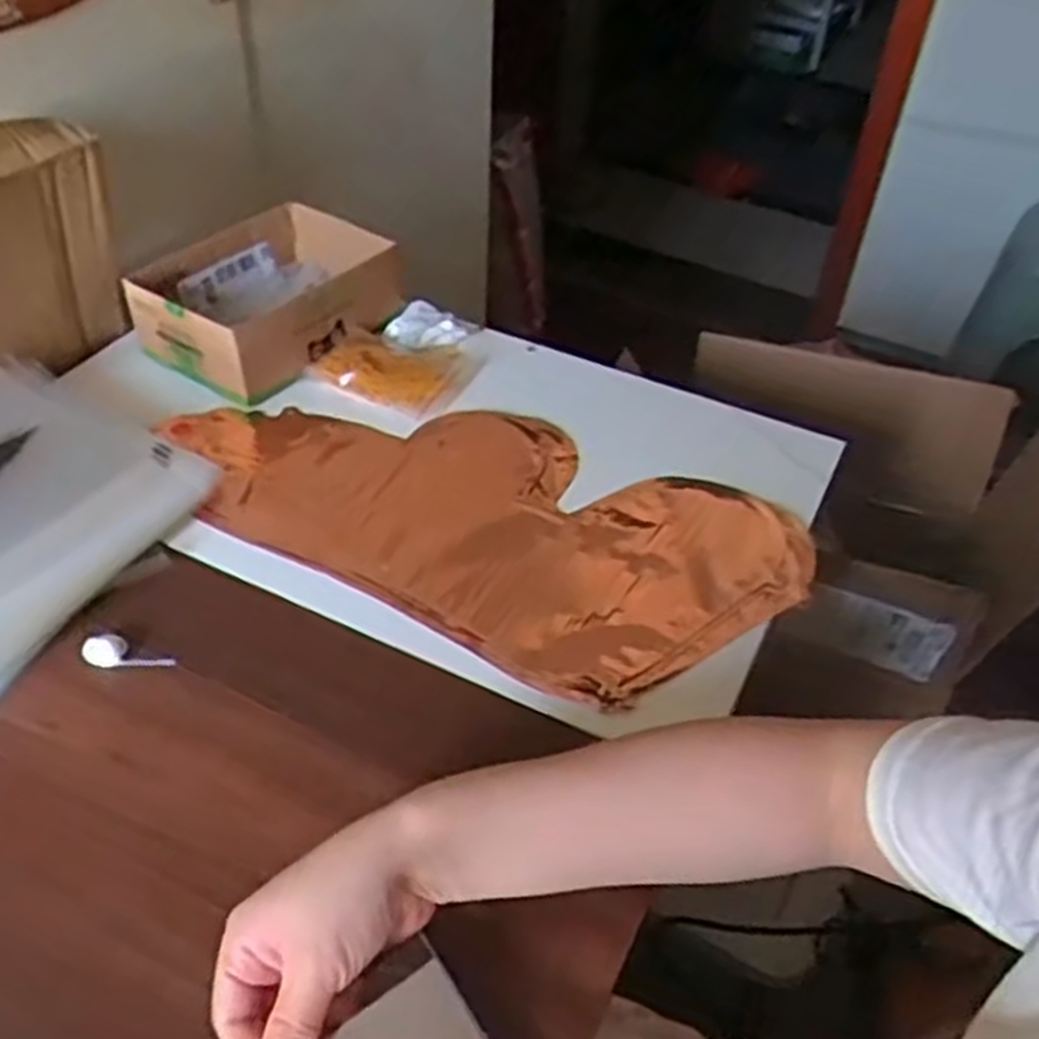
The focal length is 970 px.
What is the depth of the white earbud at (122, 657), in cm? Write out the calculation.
Edge pixels: (82, 659), (175, 659)
Actual size ≈ 5.5 cm
Apparent size = 175 - 82 = 93 px
Distance = focal length × actual size / apparent size = 970 × 5.5 / 93 = 57.4 cm
